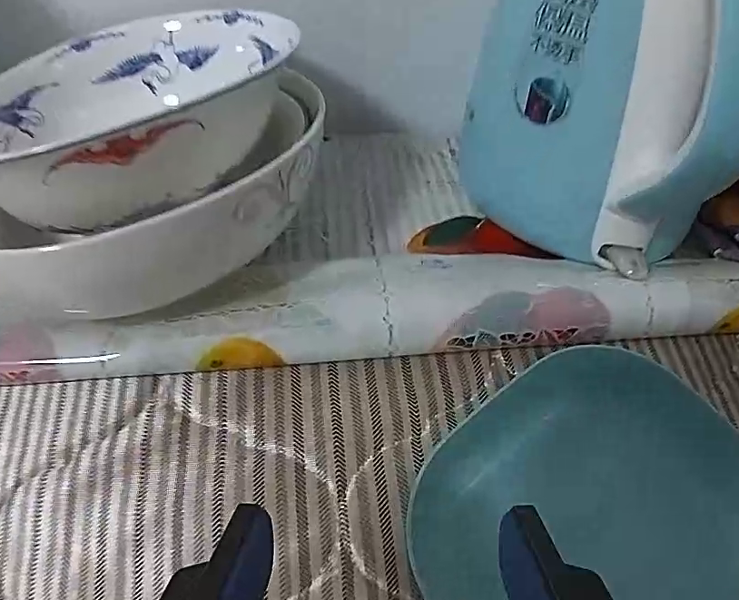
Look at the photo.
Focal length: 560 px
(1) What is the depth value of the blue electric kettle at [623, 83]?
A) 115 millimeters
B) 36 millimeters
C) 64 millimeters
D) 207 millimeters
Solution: D)
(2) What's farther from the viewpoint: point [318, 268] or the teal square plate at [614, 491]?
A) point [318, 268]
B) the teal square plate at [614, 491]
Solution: A)
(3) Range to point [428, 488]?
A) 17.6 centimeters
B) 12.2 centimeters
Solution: A)
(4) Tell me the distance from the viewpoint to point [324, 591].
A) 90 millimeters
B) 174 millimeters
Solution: B)
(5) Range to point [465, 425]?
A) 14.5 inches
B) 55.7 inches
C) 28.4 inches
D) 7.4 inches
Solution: D)
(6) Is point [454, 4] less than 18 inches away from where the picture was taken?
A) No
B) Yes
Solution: B)
